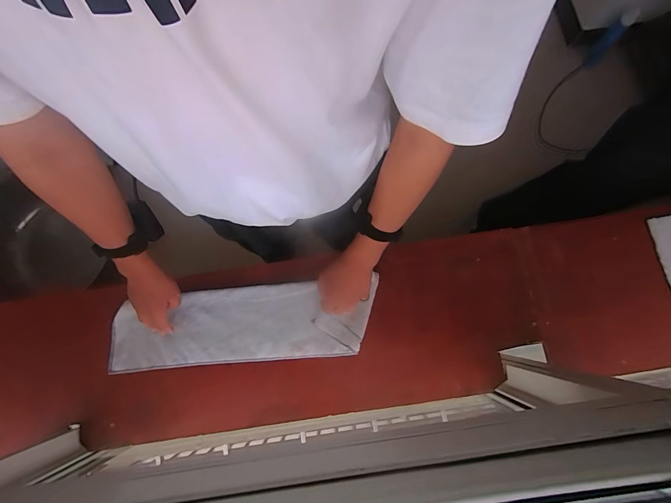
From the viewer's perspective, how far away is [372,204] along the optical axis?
1.445ft

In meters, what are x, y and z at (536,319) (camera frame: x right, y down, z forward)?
(0.400, 0.136, 0.627)

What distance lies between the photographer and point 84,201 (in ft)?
1.321

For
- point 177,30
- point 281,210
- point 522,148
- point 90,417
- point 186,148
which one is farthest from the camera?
point 522,148

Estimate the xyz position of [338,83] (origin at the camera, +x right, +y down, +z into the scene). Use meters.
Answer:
(0.002, -0.125, 0.233)

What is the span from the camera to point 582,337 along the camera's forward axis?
2.004 feet

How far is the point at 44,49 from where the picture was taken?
17.3cm

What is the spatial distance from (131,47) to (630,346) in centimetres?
85.6

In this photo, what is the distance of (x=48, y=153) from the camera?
1.098 feet

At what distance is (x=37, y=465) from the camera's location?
0.535 metres

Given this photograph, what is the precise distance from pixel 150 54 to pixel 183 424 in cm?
62.7

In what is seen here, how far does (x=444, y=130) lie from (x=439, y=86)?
0.131ft

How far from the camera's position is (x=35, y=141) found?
317 mm

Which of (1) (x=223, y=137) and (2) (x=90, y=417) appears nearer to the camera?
(1) (x=223, y=137)

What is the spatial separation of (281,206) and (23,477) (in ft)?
2.067

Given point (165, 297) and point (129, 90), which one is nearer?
point (129, 90)

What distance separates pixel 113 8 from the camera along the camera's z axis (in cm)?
15.3

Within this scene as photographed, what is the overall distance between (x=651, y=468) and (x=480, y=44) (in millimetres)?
345

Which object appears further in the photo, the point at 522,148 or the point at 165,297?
the point at 522,148

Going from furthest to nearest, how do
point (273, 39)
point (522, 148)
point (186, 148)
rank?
point (522, 148) > point (186, 148) > point (273, 39)

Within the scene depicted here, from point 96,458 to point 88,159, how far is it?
0.586 m

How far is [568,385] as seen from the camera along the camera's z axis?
1.485 feet

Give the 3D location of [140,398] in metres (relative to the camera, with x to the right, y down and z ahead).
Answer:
(-0.377, 0.283, 0.608)
